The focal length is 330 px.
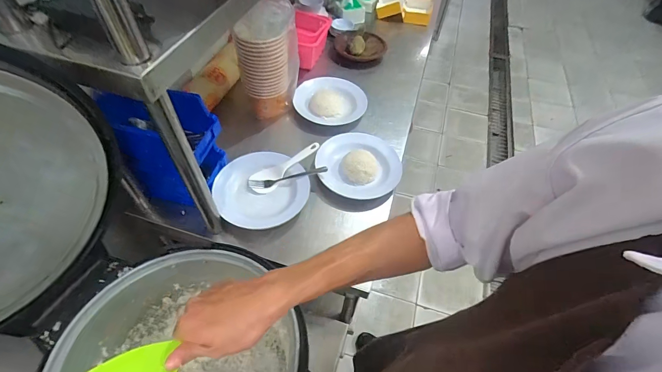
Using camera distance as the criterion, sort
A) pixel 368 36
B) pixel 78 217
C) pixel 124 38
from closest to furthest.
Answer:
pixel 124 38 < pixel 78 217 < pixel 368 36

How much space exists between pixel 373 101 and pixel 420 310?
99.5 centimetres

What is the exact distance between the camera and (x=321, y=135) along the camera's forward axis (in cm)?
94.8

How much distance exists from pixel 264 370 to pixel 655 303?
704 millimetres

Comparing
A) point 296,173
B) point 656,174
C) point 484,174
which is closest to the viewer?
point 656,174

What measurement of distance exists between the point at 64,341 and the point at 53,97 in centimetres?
33.8

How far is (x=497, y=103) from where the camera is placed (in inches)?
96.69

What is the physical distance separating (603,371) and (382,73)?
1118 millimetres

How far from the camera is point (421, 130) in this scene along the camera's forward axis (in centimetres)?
217.5

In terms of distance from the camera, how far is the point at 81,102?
422 millimetres

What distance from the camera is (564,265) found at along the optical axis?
227 millimetres

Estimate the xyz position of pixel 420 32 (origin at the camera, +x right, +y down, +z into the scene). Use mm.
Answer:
(391, -670, 1417)

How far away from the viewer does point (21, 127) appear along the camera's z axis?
0.366m

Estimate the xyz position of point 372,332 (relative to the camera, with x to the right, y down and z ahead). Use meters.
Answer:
(0.184, 0.654, 1.453)

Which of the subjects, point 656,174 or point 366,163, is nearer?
point 656,174

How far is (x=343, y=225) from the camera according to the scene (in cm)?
77.6

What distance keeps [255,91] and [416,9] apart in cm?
95.7

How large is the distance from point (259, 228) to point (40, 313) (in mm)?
380

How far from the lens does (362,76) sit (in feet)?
3.652

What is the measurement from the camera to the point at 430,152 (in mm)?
2086

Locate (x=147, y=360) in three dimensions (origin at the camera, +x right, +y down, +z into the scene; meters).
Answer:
(-0.197, 0.187, 0.350)

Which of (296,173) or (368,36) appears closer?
(296,173)

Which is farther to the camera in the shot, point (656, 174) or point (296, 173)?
point (296, 173)
